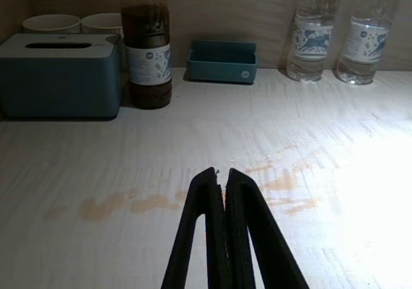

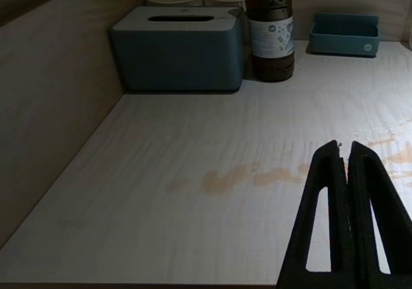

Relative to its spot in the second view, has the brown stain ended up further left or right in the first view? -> left
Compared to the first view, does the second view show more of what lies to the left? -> yes
